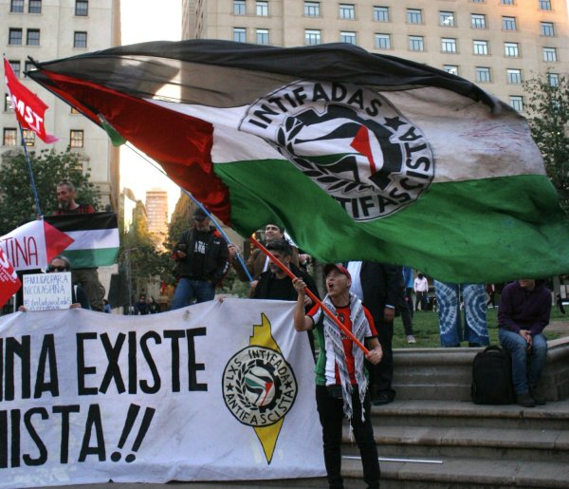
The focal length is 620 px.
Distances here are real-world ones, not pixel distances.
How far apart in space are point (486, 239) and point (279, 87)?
6.54 ft

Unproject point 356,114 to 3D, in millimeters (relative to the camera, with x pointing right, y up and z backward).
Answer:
(566, 1027, -4910)

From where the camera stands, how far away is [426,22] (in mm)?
62938

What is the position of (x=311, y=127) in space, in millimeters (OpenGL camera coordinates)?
(213, 920, -4902)

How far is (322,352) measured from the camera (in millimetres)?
4938

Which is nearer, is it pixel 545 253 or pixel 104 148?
pixel 545 253

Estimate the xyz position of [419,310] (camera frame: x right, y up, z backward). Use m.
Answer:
(6.88, -3.33, -31.62)

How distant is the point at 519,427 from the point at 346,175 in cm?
297

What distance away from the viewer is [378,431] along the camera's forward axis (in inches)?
236

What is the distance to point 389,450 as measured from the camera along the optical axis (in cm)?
575

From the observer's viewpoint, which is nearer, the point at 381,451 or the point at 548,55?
the point at 381,451

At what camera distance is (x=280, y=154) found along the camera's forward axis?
4.96 m

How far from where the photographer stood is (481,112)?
15.8ft

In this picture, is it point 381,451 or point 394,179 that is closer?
point 394,179

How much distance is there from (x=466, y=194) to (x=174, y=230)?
4568 cm

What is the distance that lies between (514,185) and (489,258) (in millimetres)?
603

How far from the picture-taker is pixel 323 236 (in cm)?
493

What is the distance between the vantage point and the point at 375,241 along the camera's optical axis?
4812 mm

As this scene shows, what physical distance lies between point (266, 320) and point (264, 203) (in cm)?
133

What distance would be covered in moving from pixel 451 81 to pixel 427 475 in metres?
3.18

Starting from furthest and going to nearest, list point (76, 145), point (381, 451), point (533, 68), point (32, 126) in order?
point (533, 68) → point (76, 145) → point (32, 126) → point (381, 451)

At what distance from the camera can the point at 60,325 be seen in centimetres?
600

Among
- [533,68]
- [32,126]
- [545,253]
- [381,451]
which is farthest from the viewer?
[533,68]
